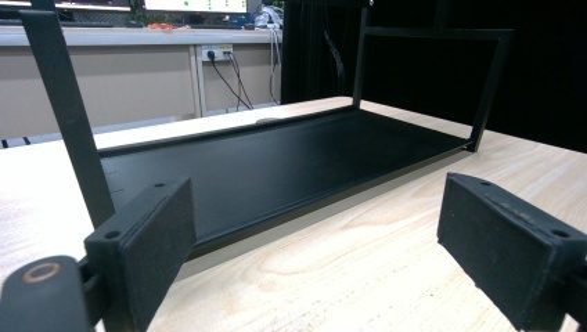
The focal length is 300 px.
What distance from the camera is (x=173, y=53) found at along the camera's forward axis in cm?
140.9

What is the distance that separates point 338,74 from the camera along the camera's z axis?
1239 mm

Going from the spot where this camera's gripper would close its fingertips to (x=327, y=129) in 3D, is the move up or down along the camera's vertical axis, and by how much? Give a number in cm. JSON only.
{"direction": "up", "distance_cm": 5.4}

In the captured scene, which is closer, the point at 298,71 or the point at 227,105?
the point at 298,71

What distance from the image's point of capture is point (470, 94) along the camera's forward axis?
92.8cm

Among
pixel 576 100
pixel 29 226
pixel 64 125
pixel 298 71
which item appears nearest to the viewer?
pixel 64 125

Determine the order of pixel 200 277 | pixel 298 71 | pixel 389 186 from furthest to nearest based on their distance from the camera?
pixel 298 71
pixel 389 186
pixel 200 277

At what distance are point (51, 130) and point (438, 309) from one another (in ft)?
4.980

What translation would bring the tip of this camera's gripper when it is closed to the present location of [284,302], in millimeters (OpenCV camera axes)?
(-14, 60, 35)

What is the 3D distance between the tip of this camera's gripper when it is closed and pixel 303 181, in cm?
13.8

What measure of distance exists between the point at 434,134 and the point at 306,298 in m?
0.316

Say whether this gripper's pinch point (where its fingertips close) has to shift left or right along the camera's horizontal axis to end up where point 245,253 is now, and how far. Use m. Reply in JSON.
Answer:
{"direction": "left", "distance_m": 0.038}

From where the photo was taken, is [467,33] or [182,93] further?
[182,93]

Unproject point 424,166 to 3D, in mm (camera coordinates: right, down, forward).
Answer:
(139, 1, 313)

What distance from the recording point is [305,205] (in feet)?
0.695

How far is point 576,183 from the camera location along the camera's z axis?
0.292 meters

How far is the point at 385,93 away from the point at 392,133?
0.844 meters

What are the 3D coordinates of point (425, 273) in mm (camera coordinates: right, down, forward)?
(77, 61, 170)

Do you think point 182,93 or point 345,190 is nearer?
point 345,190

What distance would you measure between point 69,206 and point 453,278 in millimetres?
260

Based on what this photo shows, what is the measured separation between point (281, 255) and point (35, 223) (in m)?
0.166

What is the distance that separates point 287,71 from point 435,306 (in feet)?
4.153

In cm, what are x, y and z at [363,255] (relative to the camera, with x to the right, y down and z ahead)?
(4.4, 5.4, 18.2)

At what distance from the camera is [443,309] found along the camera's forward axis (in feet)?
0.483

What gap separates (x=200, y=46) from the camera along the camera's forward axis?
1457 mm

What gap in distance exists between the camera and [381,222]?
21.5 centimetres

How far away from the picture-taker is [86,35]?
1167 millimetres
